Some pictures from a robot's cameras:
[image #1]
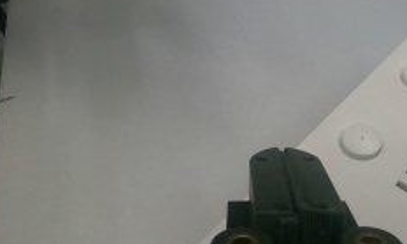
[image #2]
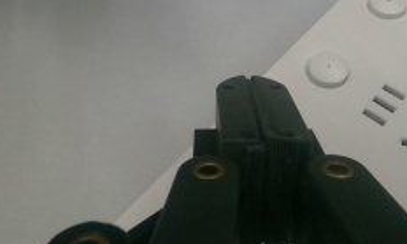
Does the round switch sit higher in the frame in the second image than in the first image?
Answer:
yes
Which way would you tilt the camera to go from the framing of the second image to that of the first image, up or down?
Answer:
up
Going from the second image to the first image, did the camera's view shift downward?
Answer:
no
